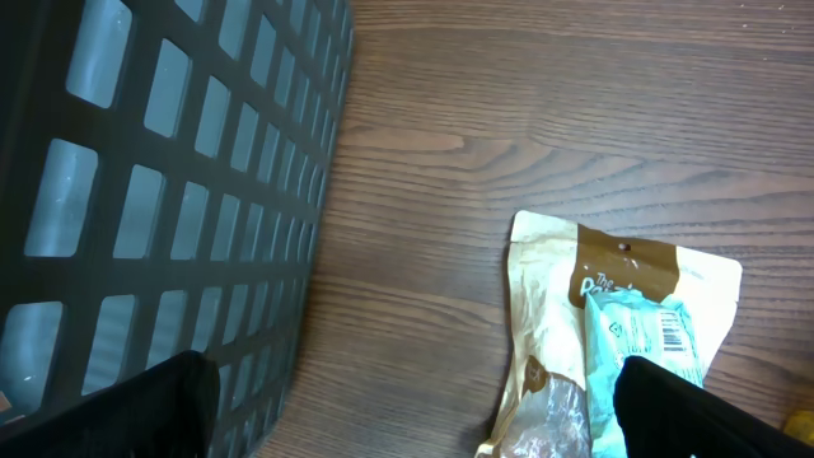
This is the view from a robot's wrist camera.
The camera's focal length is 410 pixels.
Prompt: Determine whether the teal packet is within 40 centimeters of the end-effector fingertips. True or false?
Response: true

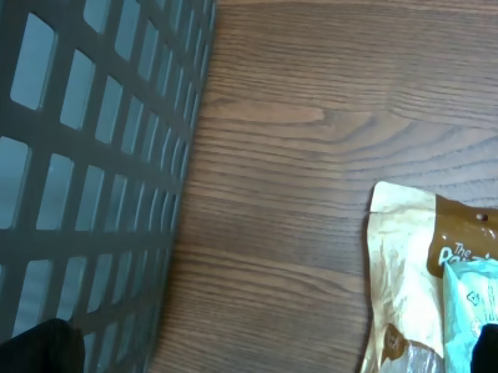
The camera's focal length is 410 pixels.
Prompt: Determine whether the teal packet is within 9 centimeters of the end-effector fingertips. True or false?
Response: false

